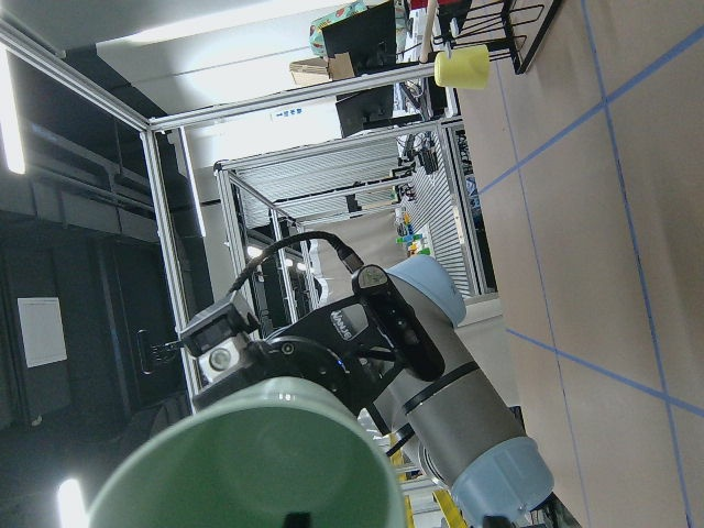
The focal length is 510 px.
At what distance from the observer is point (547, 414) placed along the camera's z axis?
3.937ft

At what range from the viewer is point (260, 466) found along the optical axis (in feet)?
0.843

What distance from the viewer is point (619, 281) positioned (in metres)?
0.731

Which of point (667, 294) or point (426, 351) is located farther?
point (667, 294)

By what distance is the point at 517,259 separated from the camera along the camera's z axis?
1211 millimetres

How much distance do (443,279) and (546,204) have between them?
566 millimetres

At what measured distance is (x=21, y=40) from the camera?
1.067m

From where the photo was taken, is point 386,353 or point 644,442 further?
point 644,442

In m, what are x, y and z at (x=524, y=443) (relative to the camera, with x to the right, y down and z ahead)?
(0.138, 0.146, 0.407)

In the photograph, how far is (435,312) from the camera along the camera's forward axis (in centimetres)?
45.3

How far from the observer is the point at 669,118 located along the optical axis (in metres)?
0.546

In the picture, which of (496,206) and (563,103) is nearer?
(563,103)

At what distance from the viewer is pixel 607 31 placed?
629 mm

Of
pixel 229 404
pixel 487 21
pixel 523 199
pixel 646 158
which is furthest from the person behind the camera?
pixel 523 199

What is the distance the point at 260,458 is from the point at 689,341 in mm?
554

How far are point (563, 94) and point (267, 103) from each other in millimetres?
1059

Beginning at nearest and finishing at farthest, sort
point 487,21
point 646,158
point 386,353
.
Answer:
point 386,353, point 646,158, point 487,21

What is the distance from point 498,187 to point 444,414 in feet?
3.070

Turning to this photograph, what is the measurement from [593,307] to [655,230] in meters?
0.255

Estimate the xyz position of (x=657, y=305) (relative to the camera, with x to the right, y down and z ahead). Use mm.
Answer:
(388, 55, 645)

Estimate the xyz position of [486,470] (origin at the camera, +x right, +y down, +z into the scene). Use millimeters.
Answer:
(104, 161, 391)

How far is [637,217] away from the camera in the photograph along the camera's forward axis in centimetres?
65.0

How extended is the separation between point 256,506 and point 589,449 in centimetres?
90.2
